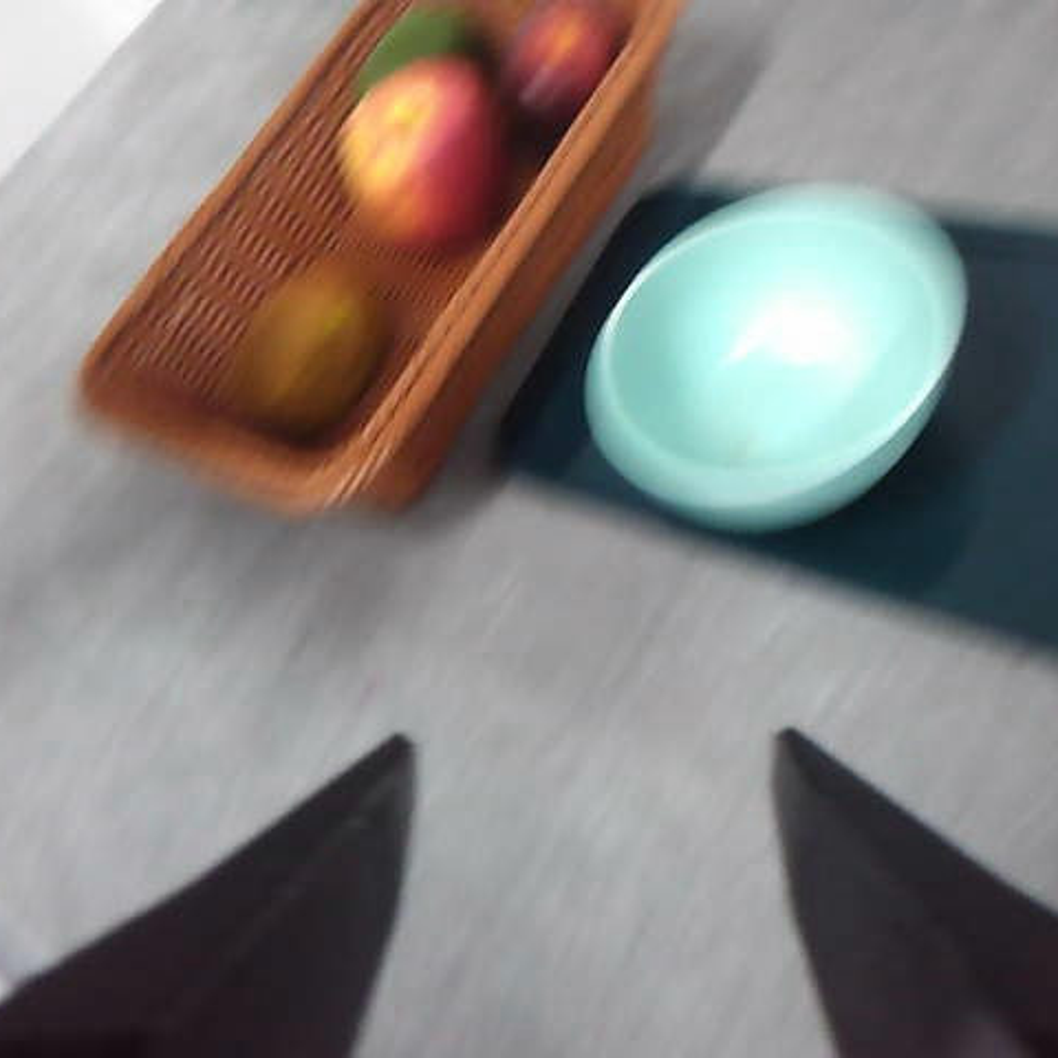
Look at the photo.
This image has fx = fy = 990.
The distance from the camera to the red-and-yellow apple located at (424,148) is 437 mm.
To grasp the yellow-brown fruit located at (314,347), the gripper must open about 58 mm.
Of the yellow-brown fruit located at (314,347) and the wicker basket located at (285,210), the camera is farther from the wicker basket.
